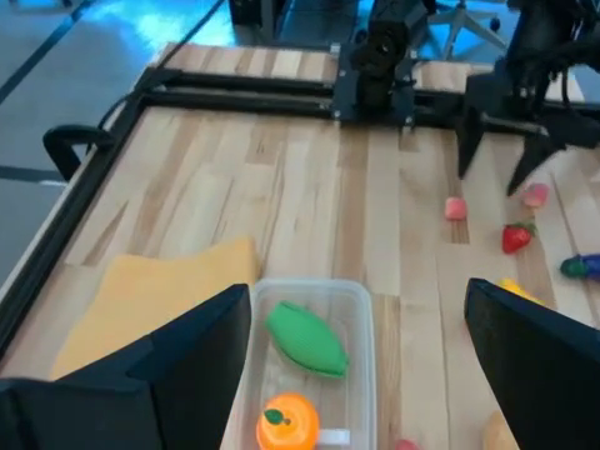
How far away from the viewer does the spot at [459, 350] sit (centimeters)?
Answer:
I'd estimate 41.2 centimeters.
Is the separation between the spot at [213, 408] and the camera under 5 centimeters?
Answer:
no
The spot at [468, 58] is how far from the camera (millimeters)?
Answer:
It's about 2174 millimeters away.
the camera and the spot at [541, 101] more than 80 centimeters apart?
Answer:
no
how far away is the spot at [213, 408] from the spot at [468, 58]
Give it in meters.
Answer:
Looks like 2.483 meters.
